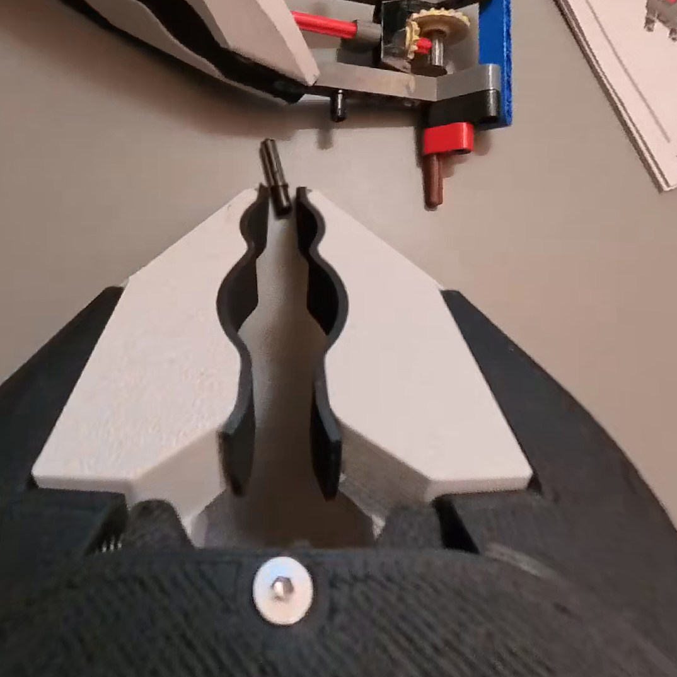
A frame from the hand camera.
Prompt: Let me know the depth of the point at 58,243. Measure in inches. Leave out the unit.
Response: 5.4

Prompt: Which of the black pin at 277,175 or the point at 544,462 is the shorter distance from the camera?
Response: point at 544,462

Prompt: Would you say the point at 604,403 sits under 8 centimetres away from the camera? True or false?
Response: False.

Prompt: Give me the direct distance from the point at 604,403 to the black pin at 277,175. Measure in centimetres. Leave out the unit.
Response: 11.5

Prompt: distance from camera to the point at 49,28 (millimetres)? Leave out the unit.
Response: 140

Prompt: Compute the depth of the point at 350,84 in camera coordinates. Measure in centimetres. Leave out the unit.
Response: 13.6

